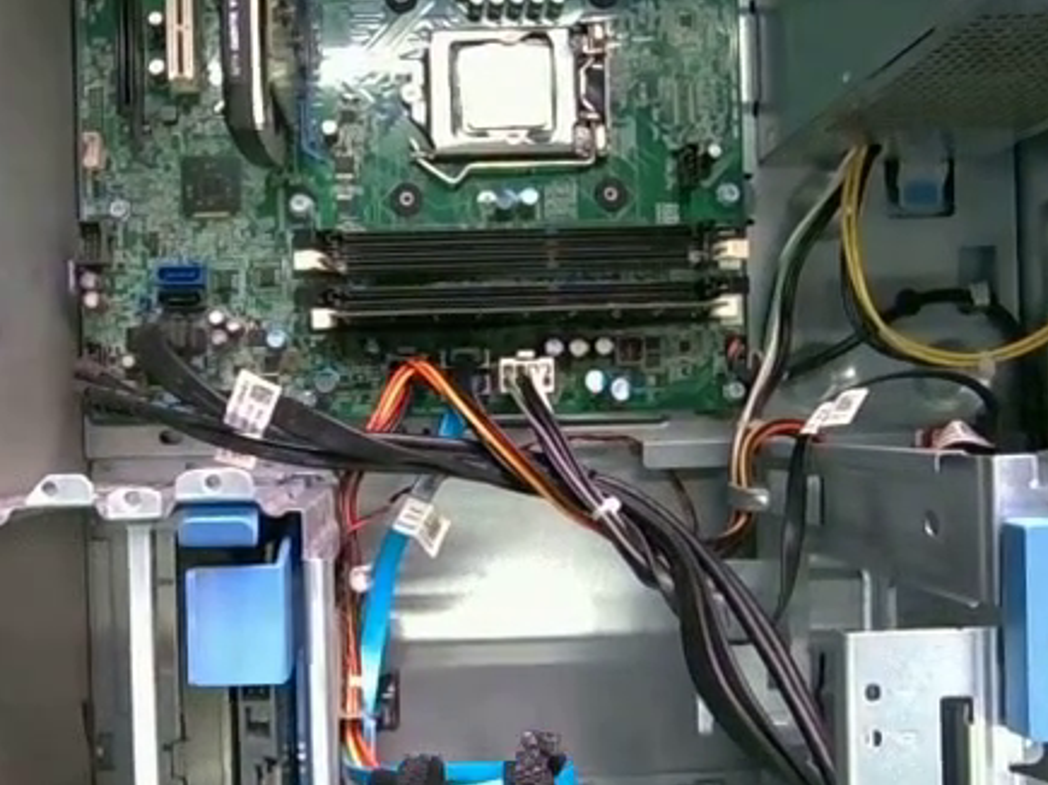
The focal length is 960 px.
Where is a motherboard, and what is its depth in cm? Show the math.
Position in the image: (410, 90)
Edges: (80, 127), (738, 127)
Span in pixels = 738 - 80 = 658 px
True span: about 24.1 cm
Distance = focal length * true span / span in pixels = 960 * 24.1 / 658 = 35.2 cm
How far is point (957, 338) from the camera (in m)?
0.357
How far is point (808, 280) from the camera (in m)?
0.354
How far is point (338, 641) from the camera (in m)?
0.265
